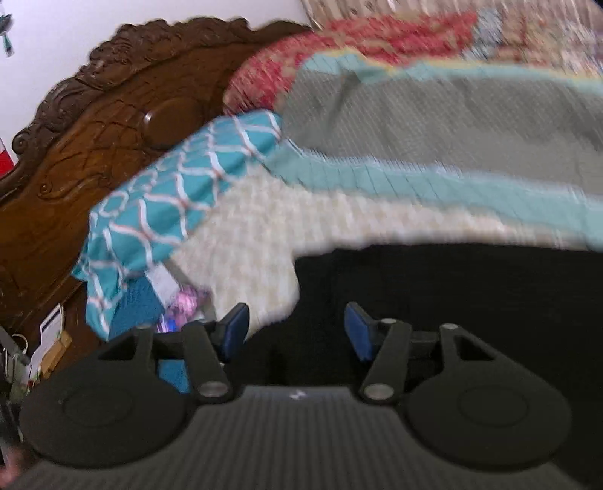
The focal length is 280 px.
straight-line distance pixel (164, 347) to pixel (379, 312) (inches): 8.0
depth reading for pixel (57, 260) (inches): 23.6
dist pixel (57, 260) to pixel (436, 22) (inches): 55.0
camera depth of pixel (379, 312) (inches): 9.6
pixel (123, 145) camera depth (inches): 28.7
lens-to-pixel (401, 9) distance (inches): 33.1
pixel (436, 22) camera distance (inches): 24.9
